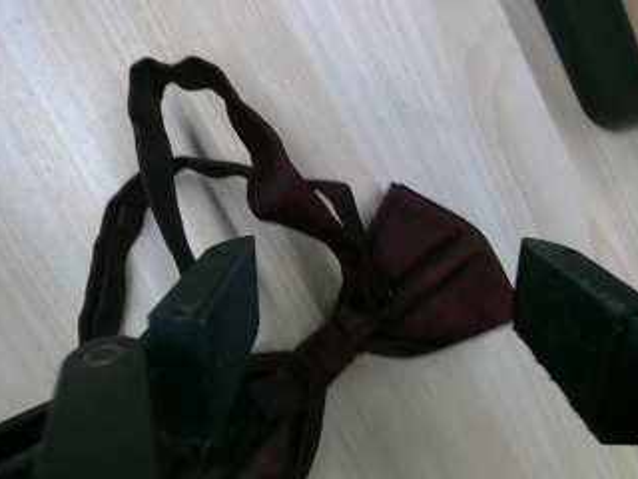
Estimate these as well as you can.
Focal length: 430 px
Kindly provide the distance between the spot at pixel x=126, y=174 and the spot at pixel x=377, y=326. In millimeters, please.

Roughly 93 millimeters.

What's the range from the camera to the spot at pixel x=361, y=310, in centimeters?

Looks like 14.1 centimeters.

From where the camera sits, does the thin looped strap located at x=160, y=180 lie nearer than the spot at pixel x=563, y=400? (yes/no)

Yes.

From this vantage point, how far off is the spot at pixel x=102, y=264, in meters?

0.139 meters.

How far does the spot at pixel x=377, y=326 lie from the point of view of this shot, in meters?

Approximately 0.140 meters.

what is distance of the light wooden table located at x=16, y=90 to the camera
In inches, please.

Somewhere near 5.4 inches.

